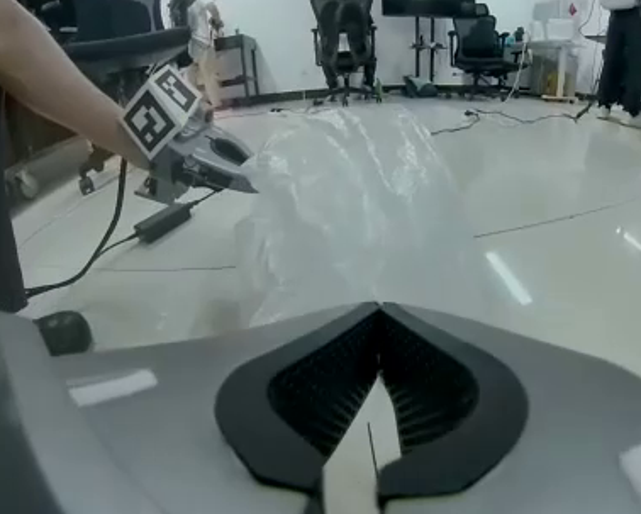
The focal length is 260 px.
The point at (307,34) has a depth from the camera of 2.48 meters.
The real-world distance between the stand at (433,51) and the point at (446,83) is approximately 0.50 meters.
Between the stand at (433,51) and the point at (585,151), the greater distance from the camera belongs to the stand at (433,51).
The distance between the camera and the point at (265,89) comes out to 3.00 meters.
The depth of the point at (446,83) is 2.61 meters.
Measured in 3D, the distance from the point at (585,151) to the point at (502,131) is 0.40 meters.
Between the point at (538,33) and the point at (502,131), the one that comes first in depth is the point at (502,131).
